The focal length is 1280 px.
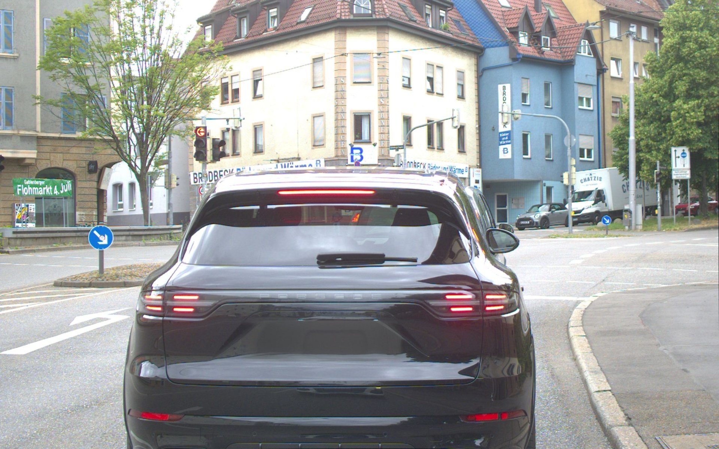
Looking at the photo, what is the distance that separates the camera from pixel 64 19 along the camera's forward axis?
171ft

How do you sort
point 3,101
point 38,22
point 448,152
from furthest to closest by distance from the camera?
1. point 448,152
2. point 3,101
3. point 38,22

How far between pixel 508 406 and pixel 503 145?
73446mm

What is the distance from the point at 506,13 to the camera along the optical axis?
259 feet

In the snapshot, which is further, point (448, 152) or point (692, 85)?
point (448, 152)

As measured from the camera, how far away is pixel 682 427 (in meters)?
7.84

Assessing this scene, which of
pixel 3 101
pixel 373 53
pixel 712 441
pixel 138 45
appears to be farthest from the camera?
pixel 373 53

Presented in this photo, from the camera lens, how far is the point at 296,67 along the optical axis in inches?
2869

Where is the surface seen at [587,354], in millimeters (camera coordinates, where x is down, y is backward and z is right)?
(1186, -11359, 2043)

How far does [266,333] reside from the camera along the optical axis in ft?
18.1

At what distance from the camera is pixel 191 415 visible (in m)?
5.58

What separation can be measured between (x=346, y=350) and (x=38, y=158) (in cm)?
5134

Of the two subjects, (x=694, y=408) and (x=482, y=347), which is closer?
(x=482, y=347)

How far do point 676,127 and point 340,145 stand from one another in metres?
17.7

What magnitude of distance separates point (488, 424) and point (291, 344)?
0.93 metres

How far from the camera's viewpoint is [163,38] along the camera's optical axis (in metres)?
51.2

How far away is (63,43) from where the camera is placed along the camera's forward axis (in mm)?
51617

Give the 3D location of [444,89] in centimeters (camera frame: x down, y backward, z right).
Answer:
(-748, -7377, 502)

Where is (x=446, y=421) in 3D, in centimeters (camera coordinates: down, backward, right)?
(86, -553, 38)

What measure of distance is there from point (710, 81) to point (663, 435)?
58622 millimetres

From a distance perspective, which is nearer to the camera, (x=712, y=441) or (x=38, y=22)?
(x=712, y=441)

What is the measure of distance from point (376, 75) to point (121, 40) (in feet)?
52.7

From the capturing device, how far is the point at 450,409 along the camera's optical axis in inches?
218
